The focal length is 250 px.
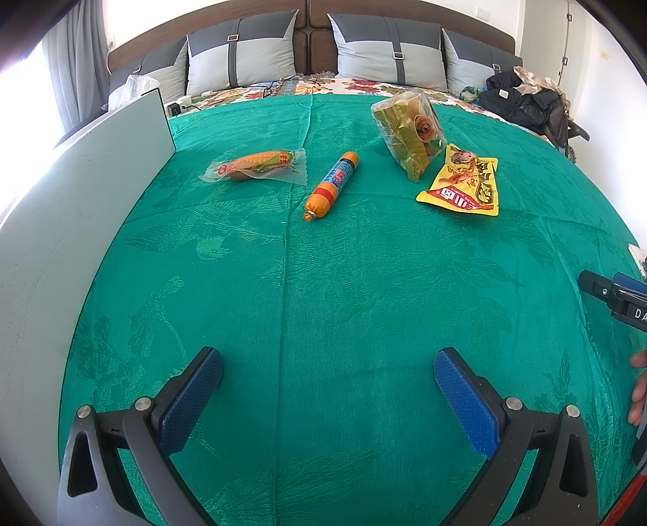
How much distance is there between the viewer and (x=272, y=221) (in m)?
0.168

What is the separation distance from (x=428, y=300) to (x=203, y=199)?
0.626ft

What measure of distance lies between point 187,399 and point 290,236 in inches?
4.55

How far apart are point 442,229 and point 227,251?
0.491 ft

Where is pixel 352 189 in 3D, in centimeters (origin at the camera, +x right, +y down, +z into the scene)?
(2.0, -7.1, 19.0)

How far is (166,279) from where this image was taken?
0.459 ft

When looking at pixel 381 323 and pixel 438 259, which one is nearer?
pixel 381 323

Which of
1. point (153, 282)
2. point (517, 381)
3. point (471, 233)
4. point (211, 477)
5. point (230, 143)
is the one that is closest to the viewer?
point (211, 477)

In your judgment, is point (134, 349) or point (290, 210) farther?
point (290, 210)

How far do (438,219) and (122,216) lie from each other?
283mm

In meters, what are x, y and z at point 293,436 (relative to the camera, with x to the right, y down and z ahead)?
(-0.014, 0.068, 0.091)

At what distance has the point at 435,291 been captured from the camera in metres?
0.134

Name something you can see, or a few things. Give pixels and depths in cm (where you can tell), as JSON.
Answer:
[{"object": "green bedspread", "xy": [324, 283], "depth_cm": 13.8}, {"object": "pale flat board", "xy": [73, 211]}, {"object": "yellow packet", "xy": [465, 184], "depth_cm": 17.8}, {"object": "corn-printed packet", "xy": [259, 165], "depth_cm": 18.7}, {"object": "orange sausage stick", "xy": [333, 185], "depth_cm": 17.0}]

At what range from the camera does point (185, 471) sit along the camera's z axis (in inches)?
2.98

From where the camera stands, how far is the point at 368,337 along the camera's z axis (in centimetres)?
11.9

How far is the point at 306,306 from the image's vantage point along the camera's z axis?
129 millimetres

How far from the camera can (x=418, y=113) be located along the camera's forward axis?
6.37 inches

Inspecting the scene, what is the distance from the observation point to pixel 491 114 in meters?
0.720
